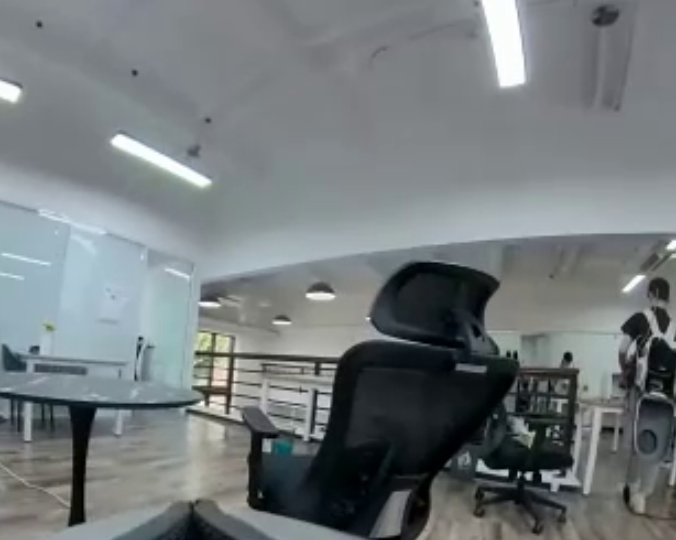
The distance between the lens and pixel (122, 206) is 364.3 cm.
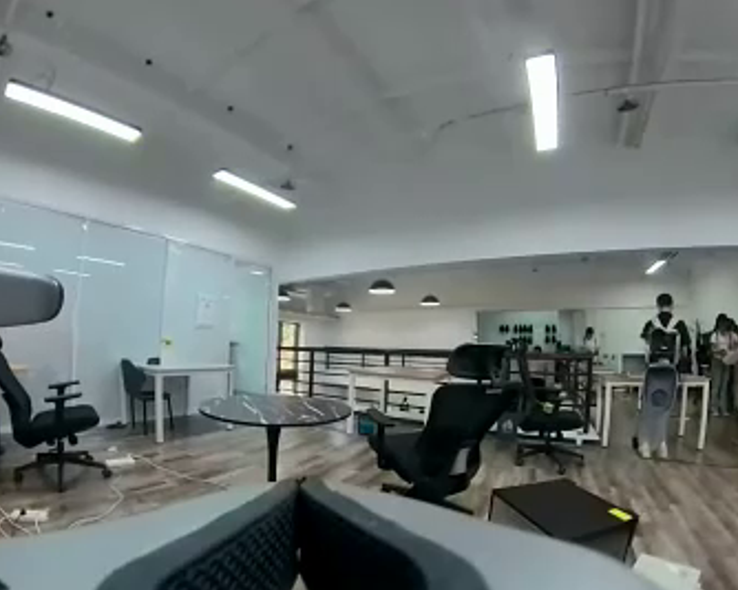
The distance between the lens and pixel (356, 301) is 632.4 cm.
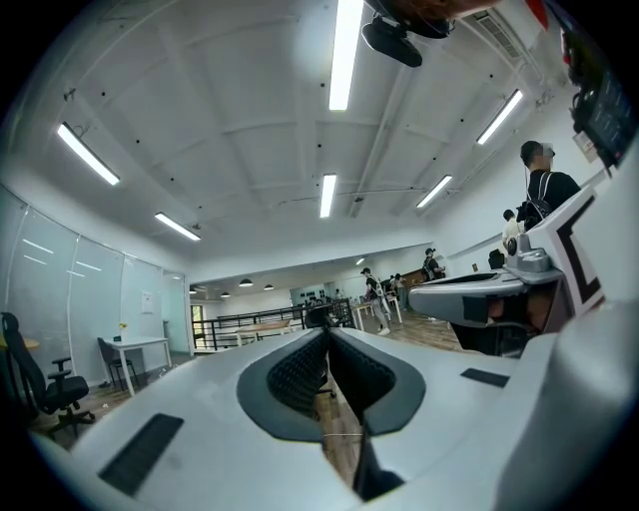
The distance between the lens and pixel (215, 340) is 330.2 cm.
